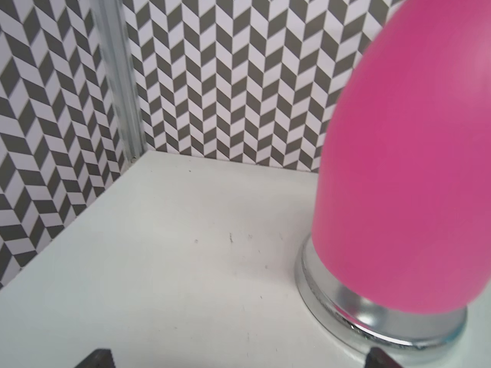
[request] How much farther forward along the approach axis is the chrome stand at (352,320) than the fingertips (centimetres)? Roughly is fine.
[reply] Roughly 9 cm
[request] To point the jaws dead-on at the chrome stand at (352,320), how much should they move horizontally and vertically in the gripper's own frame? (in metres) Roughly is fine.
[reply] Right by 0.11 m and down by 0.09 m
